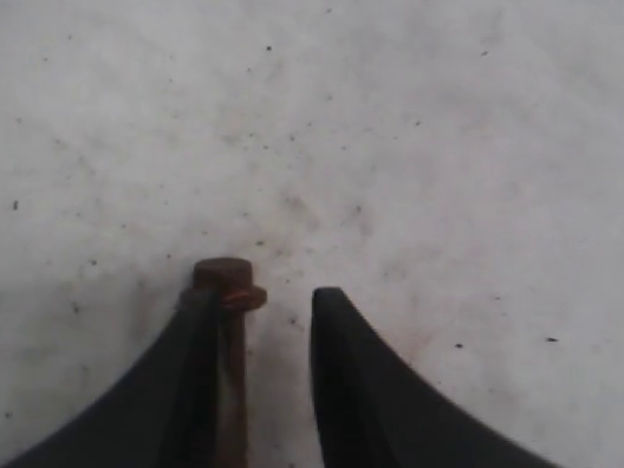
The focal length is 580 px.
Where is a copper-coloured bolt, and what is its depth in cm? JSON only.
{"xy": [228, 275], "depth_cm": 13.6}
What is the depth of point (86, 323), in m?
0.13
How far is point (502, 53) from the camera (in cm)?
17.0
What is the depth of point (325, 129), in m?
0.15
